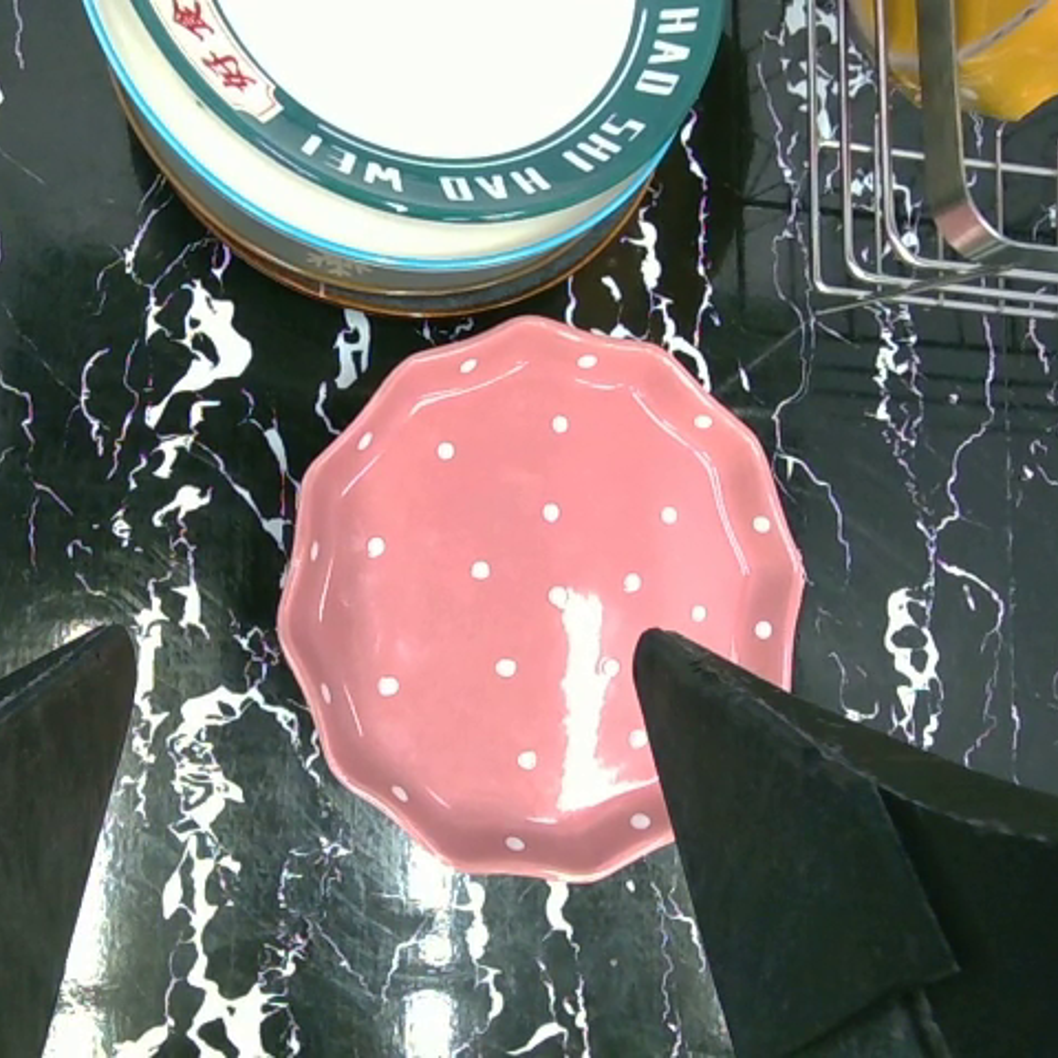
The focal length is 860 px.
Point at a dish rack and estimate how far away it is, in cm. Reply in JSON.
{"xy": [944, 208], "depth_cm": 26.3}
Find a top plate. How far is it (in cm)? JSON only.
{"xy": [422, 109], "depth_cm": 26.6}
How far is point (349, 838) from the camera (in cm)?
32.3
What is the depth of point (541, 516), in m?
0.32
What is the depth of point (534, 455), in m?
0.32
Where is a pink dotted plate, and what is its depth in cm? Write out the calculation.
Location: (538, 497)
Edges: (375, 801), (697, 387)
Size in pixels = √((697 - 375)² + (801 - 387)²) = 524 px
Actual size ≈ 19.0 cm
Depth = focal length × actual size / size in pixels = 860 × 19.0 / 524 = 31.2 cm
